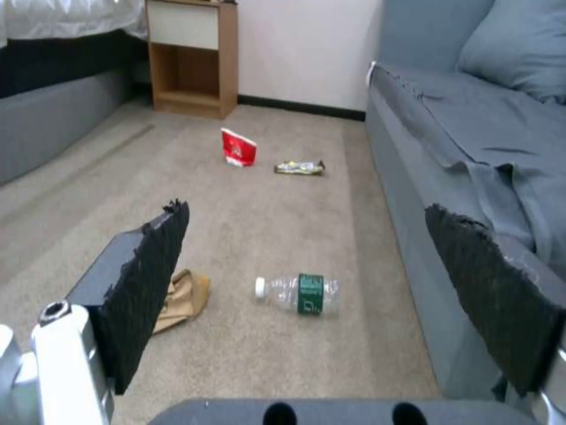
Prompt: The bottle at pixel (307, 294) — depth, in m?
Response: 0.584

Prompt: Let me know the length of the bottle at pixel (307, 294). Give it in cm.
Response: 17.2

